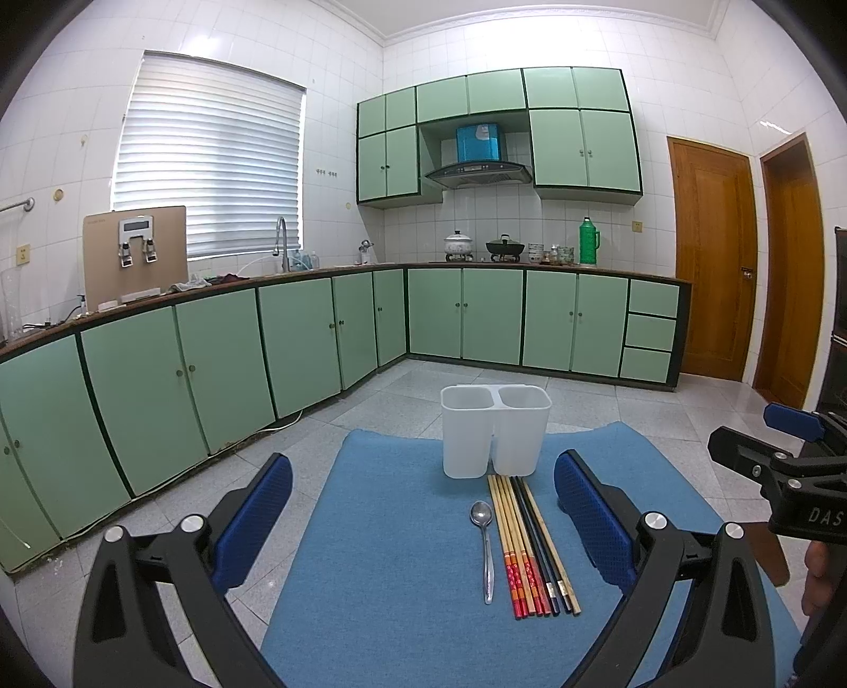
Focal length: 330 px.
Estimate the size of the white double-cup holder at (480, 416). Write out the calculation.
Actual size: about 13.0 cm
Edge pixels: (495, 384), (499, 473)
Apparent size = sqrt((499 - 495)^2 + (473 - 384)^2) = 89 px
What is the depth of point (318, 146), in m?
2.03
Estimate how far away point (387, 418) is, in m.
1.68
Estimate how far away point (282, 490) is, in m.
0.10
